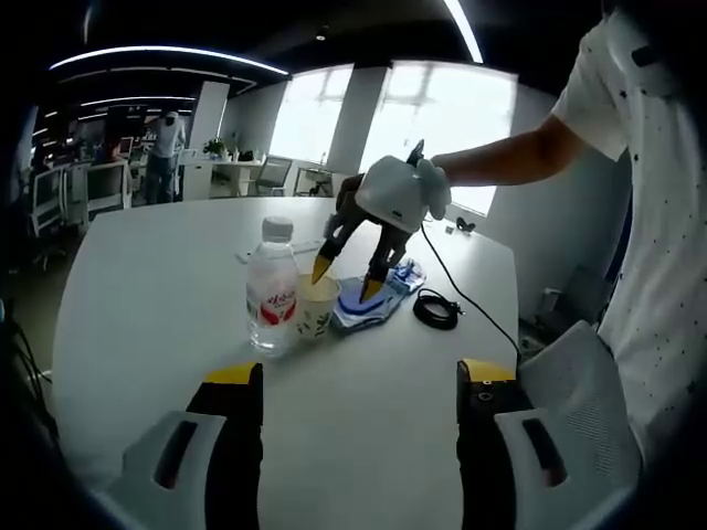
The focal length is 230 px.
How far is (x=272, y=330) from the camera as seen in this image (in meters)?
0.252

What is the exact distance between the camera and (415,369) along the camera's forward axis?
0.319 meters

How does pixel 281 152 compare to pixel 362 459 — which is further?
pixel 281 152

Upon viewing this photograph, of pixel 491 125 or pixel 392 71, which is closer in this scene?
pixel 491 125

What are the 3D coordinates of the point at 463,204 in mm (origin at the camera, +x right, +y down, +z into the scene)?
(1166, -658, 2397)

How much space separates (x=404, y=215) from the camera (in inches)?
8.44

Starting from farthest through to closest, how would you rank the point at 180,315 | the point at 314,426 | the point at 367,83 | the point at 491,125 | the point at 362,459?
1. the point at 367,83
2. the point at 491,125
3. the point at 180,315
4. the point at 314,426
5. the point at 362,459

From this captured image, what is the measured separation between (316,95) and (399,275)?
4.106 meters

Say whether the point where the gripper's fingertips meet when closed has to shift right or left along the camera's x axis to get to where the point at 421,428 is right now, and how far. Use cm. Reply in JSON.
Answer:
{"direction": "right", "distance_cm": 7.6}

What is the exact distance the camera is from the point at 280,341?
271mm

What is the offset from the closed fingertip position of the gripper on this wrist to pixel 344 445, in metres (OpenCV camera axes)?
(-0.015, 0.140, 0.063)

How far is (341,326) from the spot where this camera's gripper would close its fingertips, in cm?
23.1

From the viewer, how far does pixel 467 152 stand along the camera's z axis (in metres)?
0.276

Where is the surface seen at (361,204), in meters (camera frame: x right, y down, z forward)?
(0.001, -0.058, 0.229)

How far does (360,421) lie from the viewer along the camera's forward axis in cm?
22.1

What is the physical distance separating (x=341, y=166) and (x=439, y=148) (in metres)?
1.429

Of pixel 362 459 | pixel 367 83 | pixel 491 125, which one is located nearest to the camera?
pixel 362 459

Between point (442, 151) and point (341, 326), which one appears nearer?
point (341, 326)

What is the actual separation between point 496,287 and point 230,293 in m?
0.814

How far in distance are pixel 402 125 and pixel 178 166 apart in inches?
112.93

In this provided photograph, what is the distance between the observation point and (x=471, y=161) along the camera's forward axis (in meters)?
0.273

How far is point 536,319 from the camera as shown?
150.9 centimetres

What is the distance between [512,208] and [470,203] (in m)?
0.495

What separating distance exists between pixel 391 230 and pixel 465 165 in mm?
142

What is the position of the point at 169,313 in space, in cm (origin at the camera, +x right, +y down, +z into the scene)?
(-29.8, 7.8, 26.6)

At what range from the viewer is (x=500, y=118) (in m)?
1.862

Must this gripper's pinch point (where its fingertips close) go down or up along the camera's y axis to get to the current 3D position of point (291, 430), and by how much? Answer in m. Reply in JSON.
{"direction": "down", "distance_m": 0.124}
